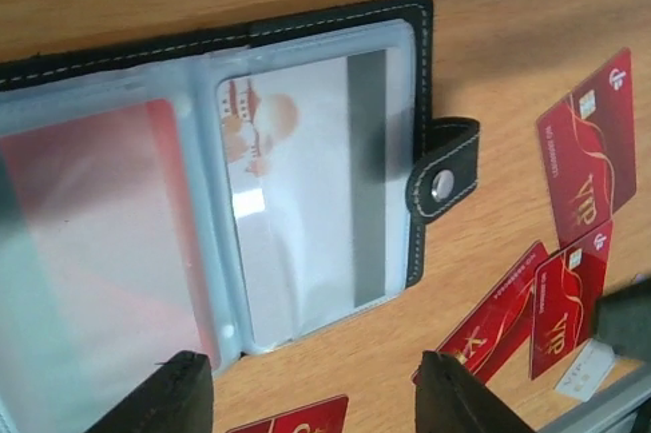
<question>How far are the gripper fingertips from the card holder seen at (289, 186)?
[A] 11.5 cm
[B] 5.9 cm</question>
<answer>B</answer>
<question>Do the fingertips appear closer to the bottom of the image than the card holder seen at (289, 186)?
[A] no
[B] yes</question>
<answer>B</answer>
